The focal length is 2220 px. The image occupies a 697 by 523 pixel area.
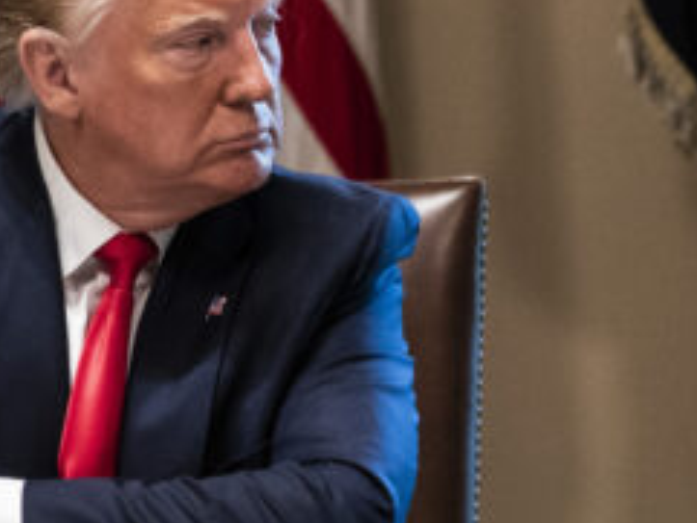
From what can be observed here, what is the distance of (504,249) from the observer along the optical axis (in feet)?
11.4

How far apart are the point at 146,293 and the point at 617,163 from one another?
147 centimetres

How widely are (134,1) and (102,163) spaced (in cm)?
15

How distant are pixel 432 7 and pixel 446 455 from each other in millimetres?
1392

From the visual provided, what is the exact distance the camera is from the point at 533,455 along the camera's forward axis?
3504 millimetres

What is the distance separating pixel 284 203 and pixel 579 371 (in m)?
1.41

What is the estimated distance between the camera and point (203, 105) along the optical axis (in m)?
2.05

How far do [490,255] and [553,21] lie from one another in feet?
1.24

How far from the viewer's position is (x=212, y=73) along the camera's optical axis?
2059 millimetres

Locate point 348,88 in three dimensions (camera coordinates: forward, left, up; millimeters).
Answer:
(3212, -1, 248)

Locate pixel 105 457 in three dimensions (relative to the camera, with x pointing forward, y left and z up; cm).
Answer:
(200, 21, -17)

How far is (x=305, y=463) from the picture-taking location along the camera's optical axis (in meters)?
1.94

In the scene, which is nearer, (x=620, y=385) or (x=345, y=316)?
(x=345, y=316)

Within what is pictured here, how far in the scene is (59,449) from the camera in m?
2.01

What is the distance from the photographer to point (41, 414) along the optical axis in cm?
200

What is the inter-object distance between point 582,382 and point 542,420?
9 centimetres

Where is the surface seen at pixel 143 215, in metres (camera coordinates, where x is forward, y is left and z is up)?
(2.09, 0.19, 0.04)

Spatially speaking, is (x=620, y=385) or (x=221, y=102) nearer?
(x=221, y=102)

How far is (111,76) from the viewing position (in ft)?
6.76

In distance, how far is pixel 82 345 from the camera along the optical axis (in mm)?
2042
